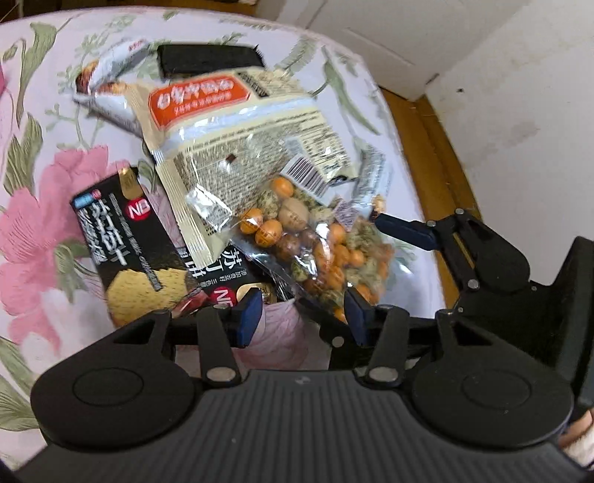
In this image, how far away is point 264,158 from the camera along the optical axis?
7.91 inches

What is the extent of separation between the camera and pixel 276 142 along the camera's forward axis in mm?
211

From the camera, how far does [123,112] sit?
0.180m

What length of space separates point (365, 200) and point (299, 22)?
1.154 m

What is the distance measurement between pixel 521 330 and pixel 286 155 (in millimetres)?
208

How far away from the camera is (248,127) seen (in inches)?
7.78

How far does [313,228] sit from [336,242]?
0.020m

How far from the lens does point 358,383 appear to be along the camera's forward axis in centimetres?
5.8

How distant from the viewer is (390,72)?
4.323 feet

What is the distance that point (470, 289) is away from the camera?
0.148 meters

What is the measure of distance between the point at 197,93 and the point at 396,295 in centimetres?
25.5

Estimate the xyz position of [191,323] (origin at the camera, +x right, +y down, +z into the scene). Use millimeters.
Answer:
(-38, 32, 88)

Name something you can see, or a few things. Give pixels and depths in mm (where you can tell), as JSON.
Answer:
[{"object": "white packet", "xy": [109, 88], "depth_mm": 173}, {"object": "flat black pack", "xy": [208, 59], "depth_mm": 246}, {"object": "floral tablecloth", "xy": [44, 185]}, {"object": "orange label", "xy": [199, 100], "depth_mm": 181}]

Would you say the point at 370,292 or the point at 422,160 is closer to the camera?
the point at 370,292

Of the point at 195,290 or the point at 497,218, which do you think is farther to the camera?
the point at 497,218

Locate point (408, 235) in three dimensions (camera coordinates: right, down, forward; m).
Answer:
(0.086, 0.004, 0.207)

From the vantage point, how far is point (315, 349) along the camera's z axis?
0.645 feet

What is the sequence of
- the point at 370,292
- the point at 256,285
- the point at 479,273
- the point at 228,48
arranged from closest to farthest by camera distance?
the point at 479,273 → the point at 256,285 → the point at 370,292 → the point at 228,48
